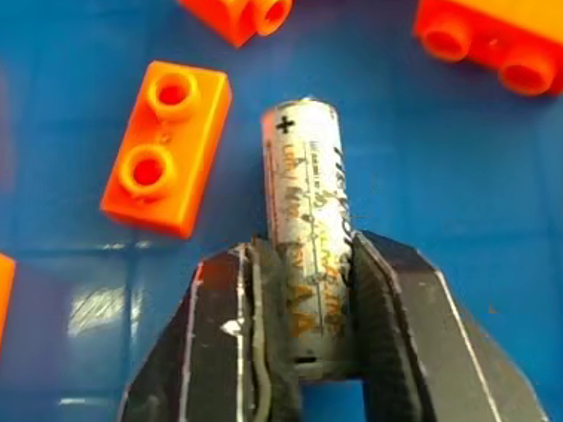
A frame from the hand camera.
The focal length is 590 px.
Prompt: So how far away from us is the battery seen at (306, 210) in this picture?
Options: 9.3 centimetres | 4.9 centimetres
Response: 9.3 centimetres

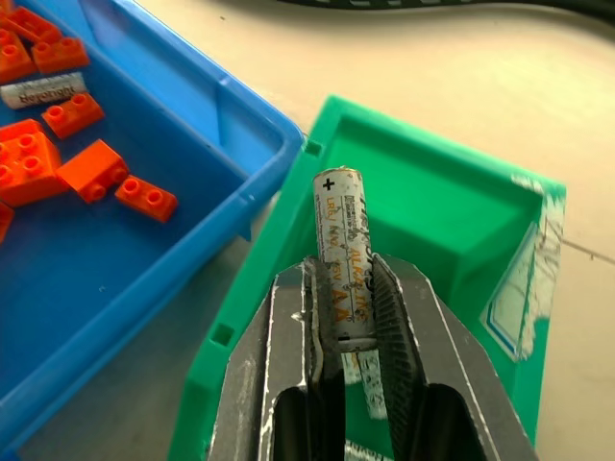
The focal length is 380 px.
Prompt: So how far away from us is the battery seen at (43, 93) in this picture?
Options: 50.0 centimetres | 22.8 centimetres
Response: 22.8 centimetres

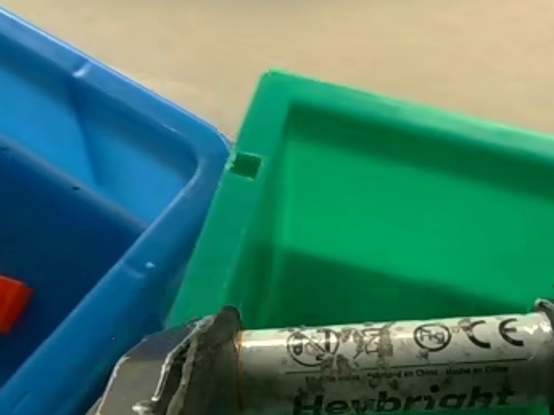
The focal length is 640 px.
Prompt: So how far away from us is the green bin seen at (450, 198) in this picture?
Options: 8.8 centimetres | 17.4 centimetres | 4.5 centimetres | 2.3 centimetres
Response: 17.4 centimetres

